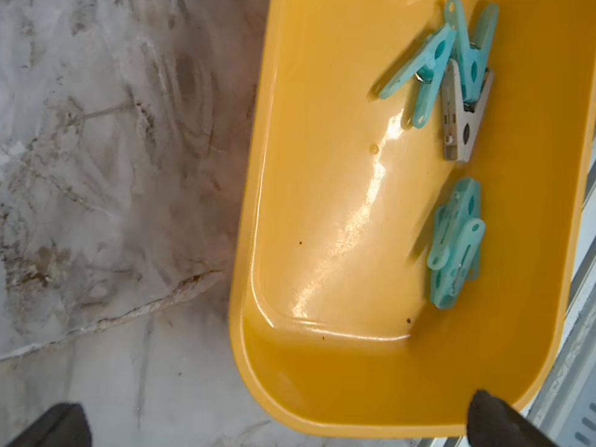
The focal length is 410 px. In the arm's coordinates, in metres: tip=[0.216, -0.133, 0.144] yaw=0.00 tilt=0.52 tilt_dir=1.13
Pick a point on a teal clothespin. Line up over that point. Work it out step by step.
Teal clothespin: pixel (458, 231)
Where the gripper would land: (238, 322)
Gap right in the picture ≈ 0.135 m
Gap up in the picture ≈ 0.026 m
Picture right, in the arm's axes = (cos(yaw), sin(yaw)) = (cos(0.00), sin(0.00)) = (1.000, 0.000)
Picture up, in the arm's axes = (-sin(yaw), cos(yaw)) = (0.000, 1.000)
Move = gap right × picture right + gap up × picture up = 0.135 × (1.000, 0.000) + 0.026 × (0.000, 1.000) = (0.135, 0.026) m
Goal = tip + move = (0.216, -0.133) + (0.135, 0.026) = (0.351, -0.107) m
Length of the move = √(0.135² + 0.026²) = 0.137 m
Lined up already (within 0.02 m)? 0.137 ≥ 0.02, so no
